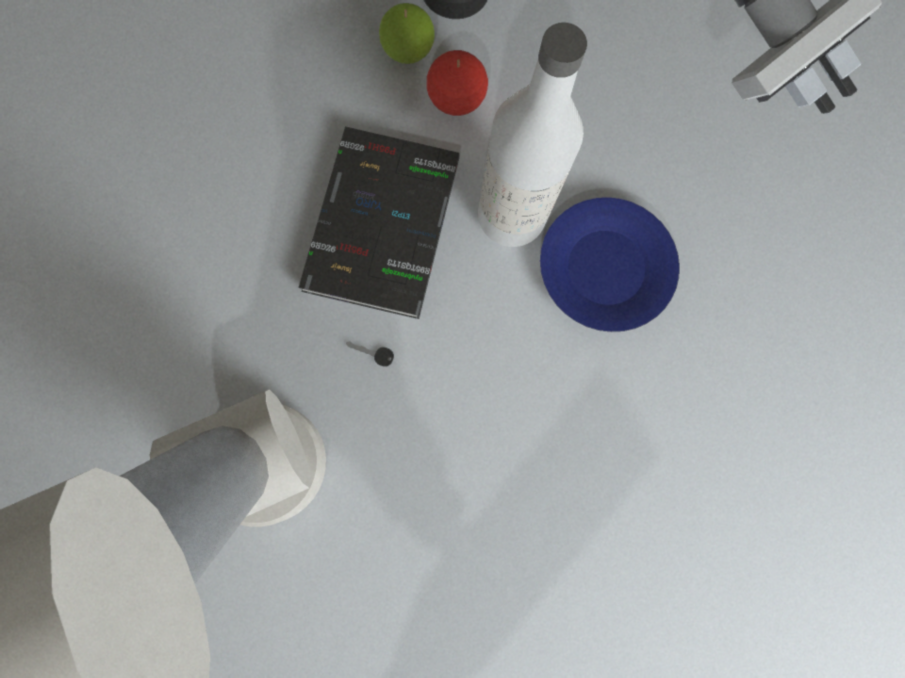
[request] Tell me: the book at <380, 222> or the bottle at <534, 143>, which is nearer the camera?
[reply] The bottle.
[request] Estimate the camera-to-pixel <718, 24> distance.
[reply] 781 millimeters.
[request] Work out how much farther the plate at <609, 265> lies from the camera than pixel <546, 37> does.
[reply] 283 millimeters.
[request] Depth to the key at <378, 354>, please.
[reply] 691 millimeters.
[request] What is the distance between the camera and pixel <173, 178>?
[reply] 726 millimeters.
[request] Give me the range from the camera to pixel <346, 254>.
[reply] 698 millimeters.
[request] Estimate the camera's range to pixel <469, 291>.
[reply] 711 millimeters.
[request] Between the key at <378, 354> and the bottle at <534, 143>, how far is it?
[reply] 283 millimeters.
